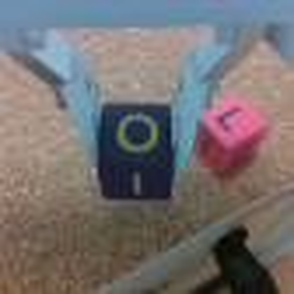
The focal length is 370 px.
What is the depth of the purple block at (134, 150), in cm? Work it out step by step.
Actual span ≈ 3.3 cm
Opposite edges: (99, 150), (169, 150)
Span in the image = 169 − 99 = 70 px
Distance from the camera = focal length × actual span ÷ span in the image = 370 × 3.3 ÷ 70 = 17.4 cm
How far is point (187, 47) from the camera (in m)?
0.317
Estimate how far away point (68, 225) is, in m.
0.224
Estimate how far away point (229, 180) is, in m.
0.246
